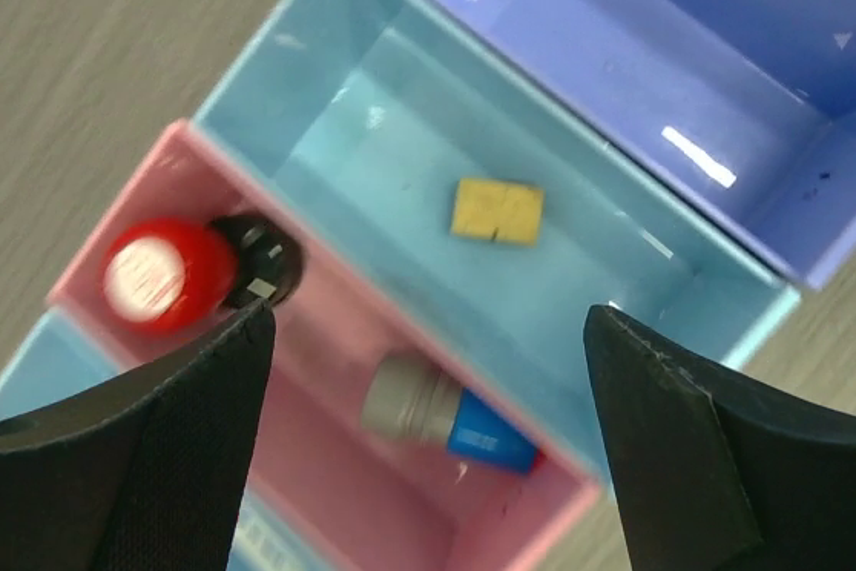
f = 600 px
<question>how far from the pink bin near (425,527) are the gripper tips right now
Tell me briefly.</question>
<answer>Around 11.8 cm, I'd say.</answer>
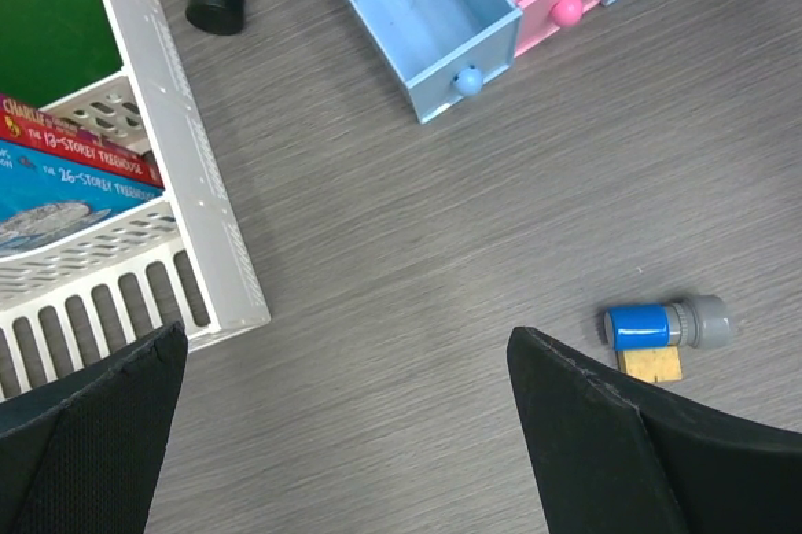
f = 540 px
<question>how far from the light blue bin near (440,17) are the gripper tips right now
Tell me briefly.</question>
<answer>Around 29.8 cm, I'd say.</answer>
